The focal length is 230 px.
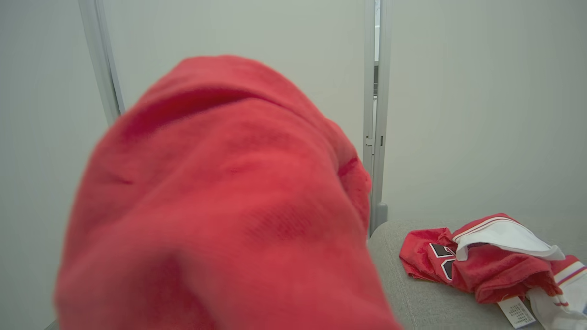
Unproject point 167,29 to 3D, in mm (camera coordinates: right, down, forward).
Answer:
(-453, -492, 792)

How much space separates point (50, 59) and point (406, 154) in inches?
46.24

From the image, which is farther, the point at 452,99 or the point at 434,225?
the point at 452,99

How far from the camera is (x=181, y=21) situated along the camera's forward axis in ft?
2.55

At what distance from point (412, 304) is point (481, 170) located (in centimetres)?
68.5

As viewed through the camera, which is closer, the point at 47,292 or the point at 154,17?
the point at 47,292

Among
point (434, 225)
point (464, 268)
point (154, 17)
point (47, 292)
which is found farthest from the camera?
point (154, 17)

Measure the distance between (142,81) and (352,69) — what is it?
79.4 centimetres

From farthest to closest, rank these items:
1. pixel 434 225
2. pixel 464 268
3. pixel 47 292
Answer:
pixel 47 292 > pixel 434 225 > pixel 464 268

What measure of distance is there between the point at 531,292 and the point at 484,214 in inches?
27.36

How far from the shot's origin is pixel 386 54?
73.0cm

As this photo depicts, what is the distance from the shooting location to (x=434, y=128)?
0.77 metres

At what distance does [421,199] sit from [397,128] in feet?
0.94

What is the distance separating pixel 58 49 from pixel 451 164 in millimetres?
1332

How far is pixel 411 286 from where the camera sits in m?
0.36

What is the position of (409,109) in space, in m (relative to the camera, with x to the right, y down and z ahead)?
(0.402, -0.191, 0.765)

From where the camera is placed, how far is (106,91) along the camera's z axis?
797mm

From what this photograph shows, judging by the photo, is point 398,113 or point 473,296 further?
point 398,113

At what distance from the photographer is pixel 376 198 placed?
858mm

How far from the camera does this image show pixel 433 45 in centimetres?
70.2

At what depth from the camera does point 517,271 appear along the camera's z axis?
24.0 cm

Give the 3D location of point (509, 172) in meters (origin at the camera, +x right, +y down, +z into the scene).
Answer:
(0.760, 0.024, 0.759)

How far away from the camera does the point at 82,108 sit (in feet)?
2.32
